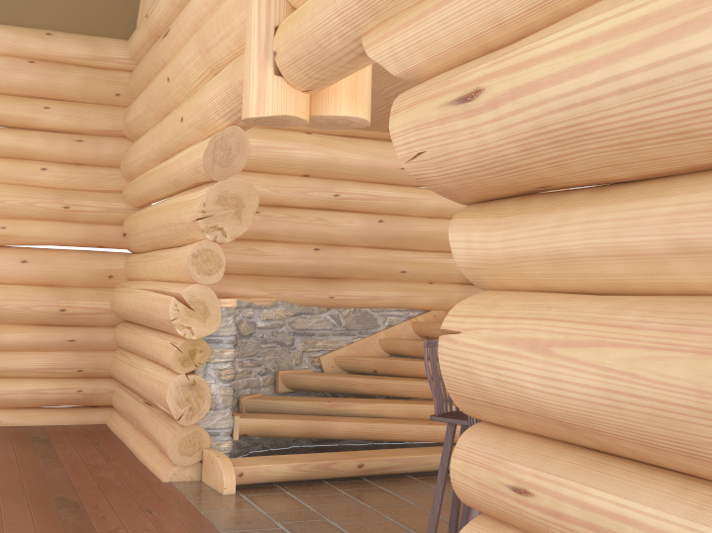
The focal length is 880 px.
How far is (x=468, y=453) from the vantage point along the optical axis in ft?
9.67

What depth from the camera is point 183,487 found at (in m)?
6.89

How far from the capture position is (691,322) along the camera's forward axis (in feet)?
6.93

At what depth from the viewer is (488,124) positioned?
2813 mm

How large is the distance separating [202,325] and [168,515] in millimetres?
1662

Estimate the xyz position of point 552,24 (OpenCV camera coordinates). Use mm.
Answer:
(621, -771, 2854)

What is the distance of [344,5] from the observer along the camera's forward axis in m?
4.06

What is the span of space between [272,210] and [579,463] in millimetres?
6505

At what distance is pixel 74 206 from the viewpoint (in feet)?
31.6

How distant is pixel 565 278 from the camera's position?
2695 millimetres

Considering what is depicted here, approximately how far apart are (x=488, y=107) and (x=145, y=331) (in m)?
6.32

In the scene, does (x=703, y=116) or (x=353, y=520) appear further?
(x=353, y=520)

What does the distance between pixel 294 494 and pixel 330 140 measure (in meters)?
3.73

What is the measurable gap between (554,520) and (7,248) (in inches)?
329

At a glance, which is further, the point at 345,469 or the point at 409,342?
the point at 409,342

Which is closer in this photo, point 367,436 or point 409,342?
point 367,436

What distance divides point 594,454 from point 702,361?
1.97 feet

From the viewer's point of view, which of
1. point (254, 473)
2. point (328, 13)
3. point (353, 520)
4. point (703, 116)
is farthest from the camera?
point (254, 473)

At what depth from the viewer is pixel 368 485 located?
7.28 m

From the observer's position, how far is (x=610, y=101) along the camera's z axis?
7.53 feet

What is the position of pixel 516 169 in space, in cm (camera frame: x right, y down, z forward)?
(50, -30, 280)

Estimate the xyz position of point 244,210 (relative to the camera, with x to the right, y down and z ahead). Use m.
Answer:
(-0.89, -0.45, 6.92)

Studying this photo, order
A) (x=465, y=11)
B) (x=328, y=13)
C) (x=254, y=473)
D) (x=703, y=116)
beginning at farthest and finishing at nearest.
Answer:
(x=254, y=473) > (x=328, y=13) > (x=465, y=11) > (x=703, y=116)
